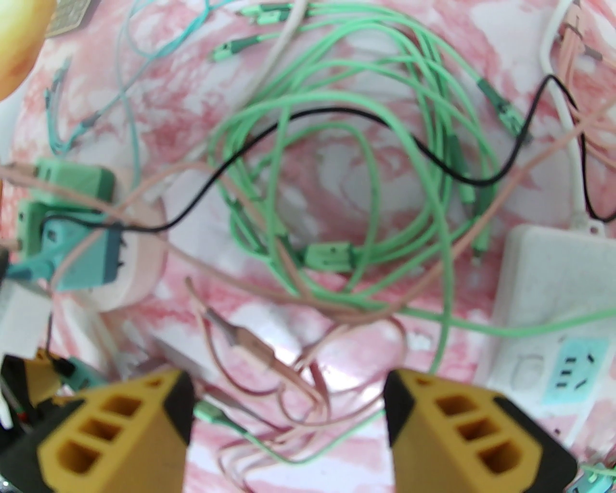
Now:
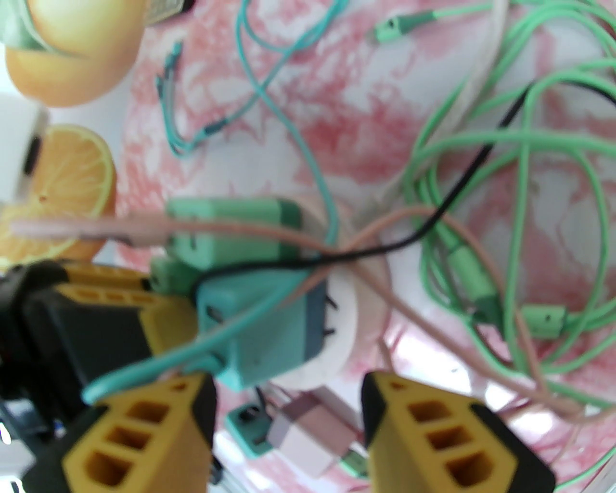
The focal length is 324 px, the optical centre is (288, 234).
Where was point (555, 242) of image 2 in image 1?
[339, 196]
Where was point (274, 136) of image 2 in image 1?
[131, 136]
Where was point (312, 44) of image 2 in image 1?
[168, 62]
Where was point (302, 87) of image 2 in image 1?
[156, 97]
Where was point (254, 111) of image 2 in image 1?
[119, 114]
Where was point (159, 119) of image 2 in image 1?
[45, 125]
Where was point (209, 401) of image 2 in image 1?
on the gripper
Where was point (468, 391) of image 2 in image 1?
[287, 328]
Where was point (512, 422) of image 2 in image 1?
[336, 355]
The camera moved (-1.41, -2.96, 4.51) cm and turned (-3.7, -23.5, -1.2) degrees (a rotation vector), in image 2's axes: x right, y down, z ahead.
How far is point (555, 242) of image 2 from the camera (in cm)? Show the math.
In image 1: (339, 196)
Lens distortion: too large to triangulate
Depth by eye ≈ 8.6 cm
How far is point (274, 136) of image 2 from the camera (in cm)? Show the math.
In image 1: (131, 136)
Lens distortion: too large to triangulate
Depth by eye ≈ 18.6 cm
